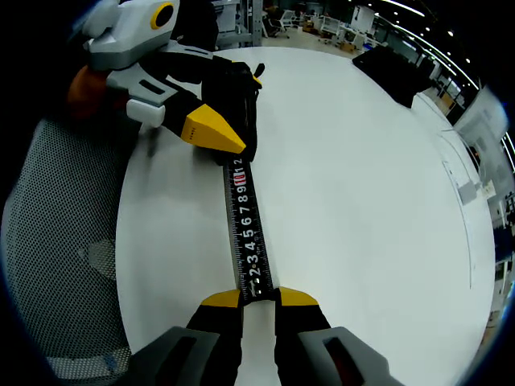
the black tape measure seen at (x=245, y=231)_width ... 0.023 metres.
